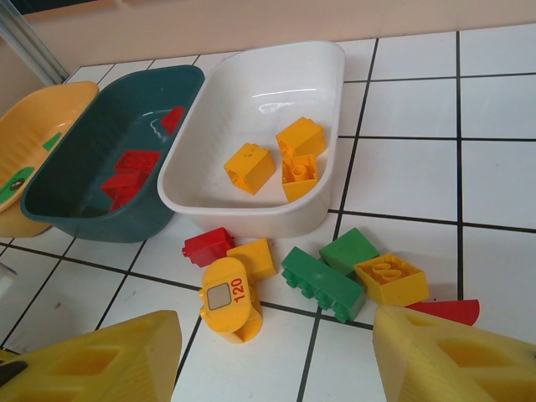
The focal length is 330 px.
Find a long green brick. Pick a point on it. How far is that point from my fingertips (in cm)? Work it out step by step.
Where the fingertips would meet: pixel (275, 326), depth ~ 9.3 cm
Long green brick: pixel (336, 292), depth ~ 23.7 cm
Forward = object depth - fingertip depth = 23.7 - 9.3 = 14.4 cm
Right of the fingertips ~ 4.7 cm
Down from the fingertips ~ 2.9 cm
Straight-line distance = sqrt(forward**2 + right**2 + down**2) = sqrt(14.4**2 + 4.7**2 + 2.9**2) = 15.4 cm
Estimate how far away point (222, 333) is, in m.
0.25
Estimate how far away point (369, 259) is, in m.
0.26
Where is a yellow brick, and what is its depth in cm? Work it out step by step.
Location: (302, 138)
Opposite edges: (276, 137), (323, 136)
Size in pixels = sqrt((323 - 276)**2 + (137 - 136)**2) = 47 px
Real size ~ 4.8 cm
Depth = focal length * real size / size in pixels = 330 * 4.8 / 47 = 33.7 cm
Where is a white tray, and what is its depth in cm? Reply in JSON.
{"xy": [261, 90], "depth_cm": 43.6}
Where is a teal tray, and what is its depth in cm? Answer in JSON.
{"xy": [64, 196], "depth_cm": 39.1}
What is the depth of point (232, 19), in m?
0.51
